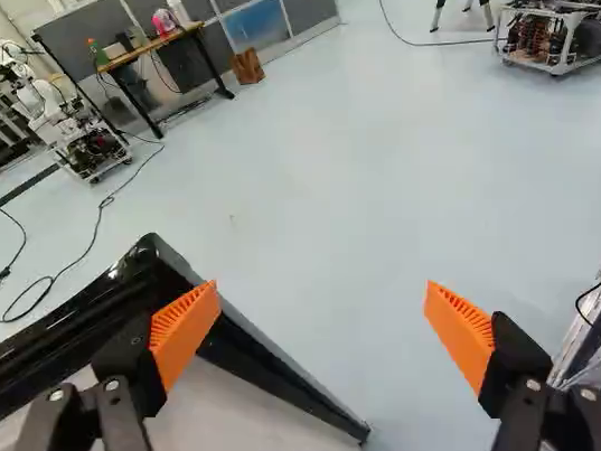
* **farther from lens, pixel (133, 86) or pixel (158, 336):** Pixel (133, 86).
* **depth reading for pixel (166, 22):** 2.6 metres.
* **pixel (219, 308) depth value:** 0.2 metres.
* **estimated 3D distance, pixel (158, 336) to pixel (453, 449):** 0.8 metres.
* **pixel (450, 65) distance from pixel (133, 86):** 3.1 metres.
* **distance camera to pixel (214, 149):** 2.3 metres.
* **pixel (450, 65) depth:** 2.0 metres.
